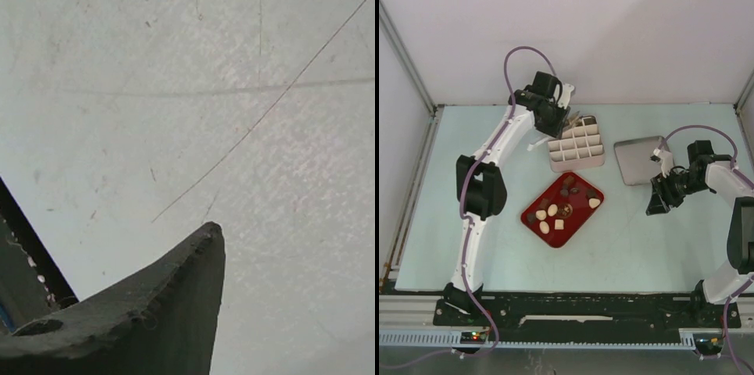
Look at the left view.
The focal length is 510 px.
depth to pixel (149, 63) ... 0.261 metres
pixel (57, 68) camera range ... 0.307 metres
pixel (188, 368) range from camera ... 0.108 metres
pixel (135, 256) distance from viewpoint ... 0.302 metres
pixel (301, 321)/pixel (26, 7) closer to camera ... pixel (301, 321)
